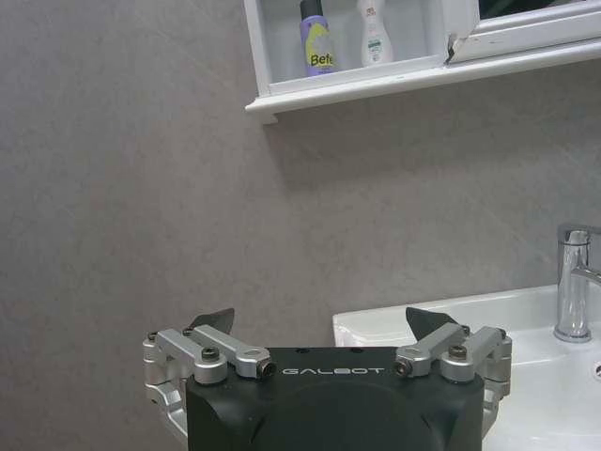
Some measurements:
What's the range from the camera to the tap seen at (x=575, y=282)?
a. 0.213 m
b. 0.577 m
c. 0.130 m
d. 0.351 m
b.
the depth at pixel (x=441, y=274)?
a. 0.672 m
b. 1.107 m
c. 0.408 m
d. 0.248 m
a.
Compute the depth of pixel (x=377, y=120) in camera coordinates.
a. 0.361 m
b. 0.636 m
b.
